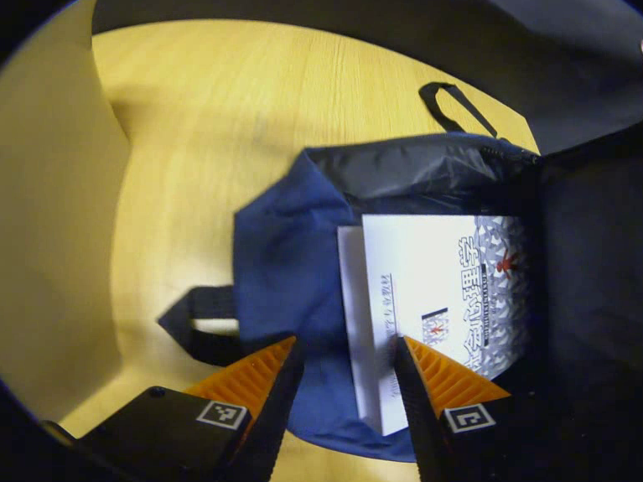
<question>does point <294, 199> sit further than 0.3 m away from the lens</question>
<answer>No.</answer>
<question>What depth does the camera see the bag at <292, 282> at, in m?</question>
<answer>About 0.169 m.</answer>
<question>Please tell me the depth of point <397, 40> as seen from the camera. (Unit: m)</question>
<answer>About 0.257 m.</answer>
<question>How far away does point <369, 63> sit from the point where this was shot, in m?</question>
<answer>About 0.250 m.</answer>
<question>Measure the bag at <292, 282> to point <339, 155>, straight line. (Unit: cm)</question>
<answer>About 10.4 cm.</answer>
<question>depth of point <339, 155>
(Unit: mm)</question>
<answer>About 178 mm.</answer>
